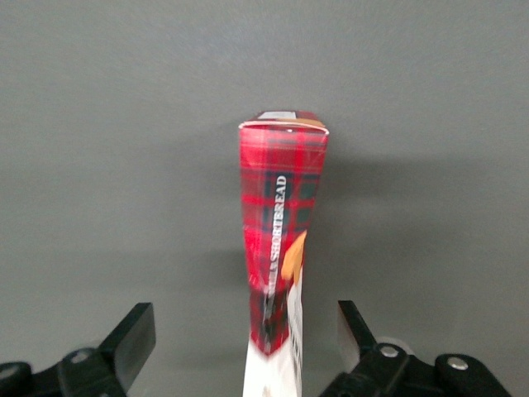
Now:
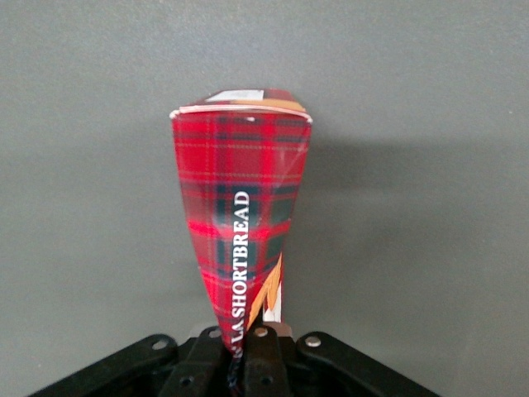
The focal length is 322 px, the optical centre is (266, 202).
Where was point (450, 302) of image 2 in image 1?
[441, 288]
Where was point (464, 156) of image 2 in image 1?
[452, 167]
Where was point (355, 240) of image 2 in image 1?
[361, 234]
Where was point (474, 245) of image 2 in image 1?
[461, 240]
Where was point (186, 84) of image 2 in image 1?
[227, 107]
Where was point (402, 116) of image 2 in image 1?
[401, 133]
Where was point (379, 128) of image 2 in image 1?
[382, 143]
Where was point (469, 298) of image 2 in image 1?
[458, 286]
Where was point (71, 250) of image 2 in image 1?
[127, 238]
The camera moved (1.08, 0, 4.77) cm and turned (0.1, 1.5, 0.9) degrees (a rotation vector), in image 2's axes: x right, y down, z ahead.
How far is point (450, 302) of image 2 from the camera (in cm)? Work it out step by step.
In image 1: (441, 288)
Lens distortion: small
Corrected for the turn = (441, 288) rotated by (-0.1, -1.5, -0.9) degrees = (432, 285)
Parallax in x = 432 - 450 = -18 px
Pixels from centre = 432 - 266 = 166 px
Depth = (focal length * move right - pixels from centre * move ahead) / parallax = (322 * 1.08 - 166 * 4.77) / (-18) = (347.76 - 791.82) / (-18) = -444.06 / (-18) = 24.7 cm
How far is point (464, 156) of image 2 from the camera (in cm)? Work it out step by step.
In image 1: (452, 167)
Lens distortion: small
Corrected for the turn = (452, 167) rotated by (-0.1, -1.5, -0.9) degrees = (440, 165)
Parallax in x = 440 - 464 = -24 px
Pixels from centre = 440 - 266 = 174 px
Depth = (focal length * move right - pixels from centre * move ahead) / parallax = (322 * 1.08 - 174 * 4.77) / (-24) = (347.76 - 829.98) / (-24) = -482.22 / (-24) = 20.1 cm
